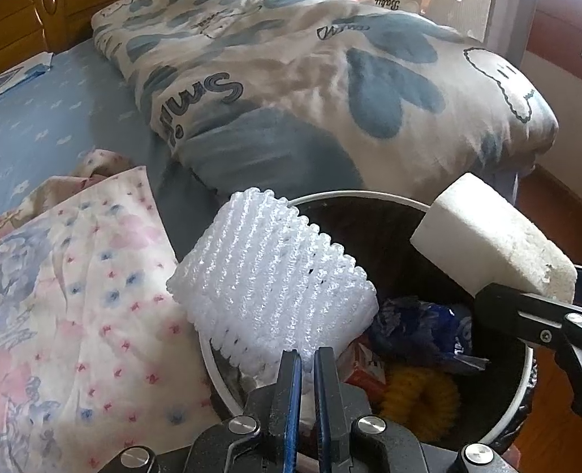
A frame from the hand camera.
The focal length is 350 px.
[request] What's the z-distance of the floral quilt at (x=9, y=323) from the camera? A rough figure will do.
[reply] 21cm.
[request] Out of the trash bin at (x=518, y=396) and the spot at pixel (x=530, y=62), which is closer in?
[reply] The trash bin at (x=518, y=396).
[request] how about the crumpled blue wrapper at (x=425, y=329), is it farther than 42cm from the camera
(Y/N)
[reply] N.
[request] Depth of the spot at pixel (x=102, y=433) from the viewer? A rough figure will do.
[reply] 16cm.
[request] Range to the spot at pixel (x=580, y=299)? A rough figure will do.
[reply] 13cm.
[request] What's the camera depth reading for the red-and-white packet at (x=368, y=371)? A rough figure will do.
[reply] 24cm.
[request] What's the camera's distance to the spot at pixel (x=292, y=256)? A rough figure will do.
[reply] 13cm.
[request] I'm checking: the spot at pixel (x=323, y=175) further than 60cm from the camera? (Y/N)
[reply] N.
